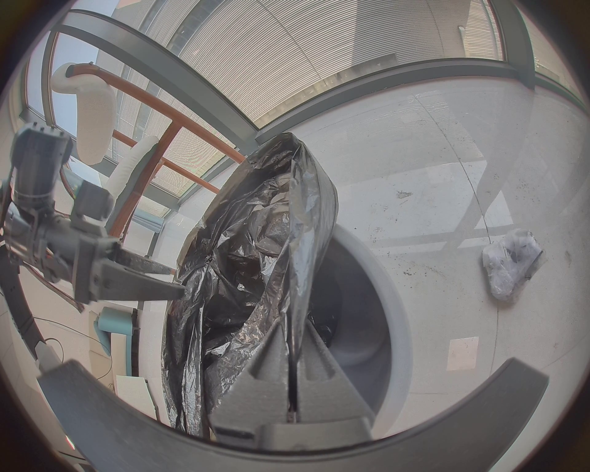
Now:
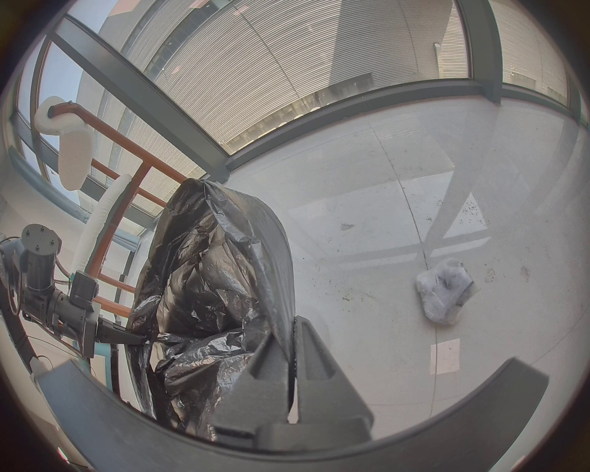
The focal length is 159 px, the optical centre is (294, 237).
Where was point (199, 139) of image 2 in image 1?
[229, 112]
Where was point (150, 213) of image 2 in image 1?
[174, 193]
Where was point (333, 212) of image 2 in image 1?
[387, 180]
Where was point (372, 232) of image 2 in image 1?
[433, 201]
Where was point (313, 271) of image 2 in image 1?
[368, 243]
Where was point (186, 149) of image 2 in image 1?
[215, 122]
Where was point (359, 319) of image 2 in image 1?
[423, 297]
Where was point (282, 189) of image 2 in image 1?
[324, 158]
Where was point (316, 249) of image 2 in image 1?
[370, 218]
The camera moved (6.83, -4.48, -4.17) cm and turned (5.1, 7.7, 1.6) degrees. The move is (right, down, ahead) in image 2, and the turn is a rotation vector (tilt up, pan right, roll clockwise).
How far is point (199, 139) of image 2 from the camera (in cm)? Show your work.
Match in image 1: (229, 112)
Lens distortion: too large to triangulate
Depth: about 68.3 cm
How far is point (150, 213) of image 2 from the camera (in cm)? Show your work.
Match in image 1: (174, 193)
Lens distortion: too large to triangulate
Depth: about 136.2 cm
